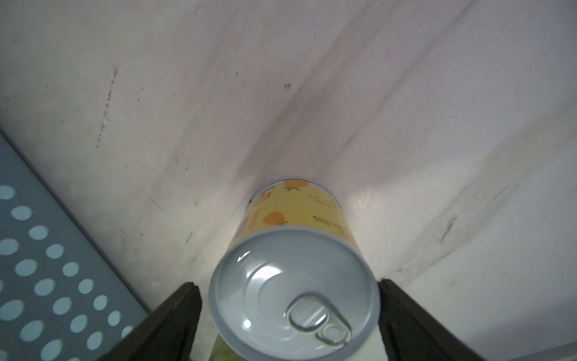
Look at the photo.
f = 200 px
<question>How far back from the lens is the yellow-labelled can, in cm?</question>
<answer>roughly 8.9 centimetres</answer>
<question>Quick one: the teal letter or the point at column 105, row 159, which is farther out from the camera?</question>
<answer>not visible</answer>
